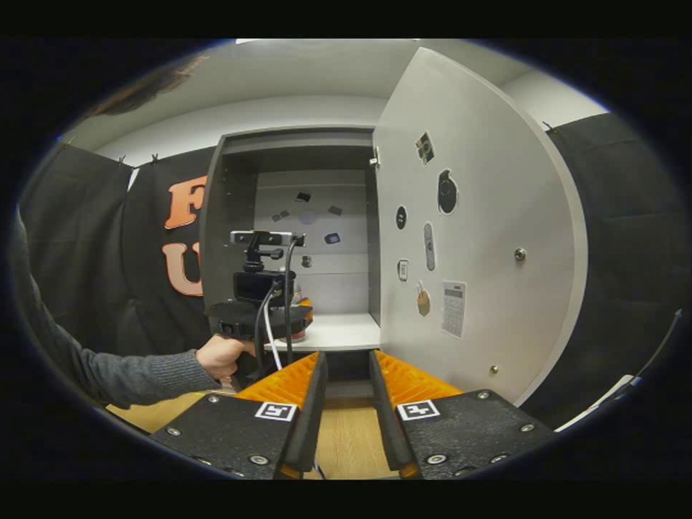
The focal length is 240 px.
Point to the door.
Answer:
(481,237)

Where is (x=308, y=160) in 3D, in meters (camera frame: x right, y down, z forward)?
(-0.120, -0.367, 0.674)

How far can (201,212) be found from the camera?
1.398 ft

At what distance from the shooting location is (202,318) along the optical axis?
0.949m

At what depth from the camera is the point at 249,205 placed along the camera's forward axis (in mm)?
733

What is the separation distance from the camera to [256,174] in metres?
0.779

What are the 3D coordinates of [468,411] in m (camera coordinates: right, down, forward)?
(0.047, 0.066, 0.059)

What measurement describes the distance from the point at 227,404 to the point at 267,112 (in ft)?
5.727

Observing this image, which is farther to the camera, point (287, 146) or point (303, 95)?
point (303, 95)

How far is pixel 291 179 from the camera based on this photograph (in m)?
0.831

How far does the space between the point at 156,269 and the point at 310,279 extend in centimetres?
83.9

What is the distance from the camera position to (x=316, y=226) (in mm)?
869

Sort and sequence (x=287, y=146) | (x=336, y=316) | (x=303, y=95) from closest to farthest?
1. (x=287, y=146)
2. (x=336, y=316)
3. (x=303, y=95)

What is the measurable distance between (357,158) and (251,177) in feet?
1.245

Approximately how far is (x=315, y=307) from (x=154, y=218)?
1.022m

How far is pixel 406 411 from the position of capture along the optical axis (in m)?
0.067

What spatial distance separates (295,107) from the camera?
4.095ft

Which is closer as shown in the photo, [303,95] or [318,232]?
[318,232]
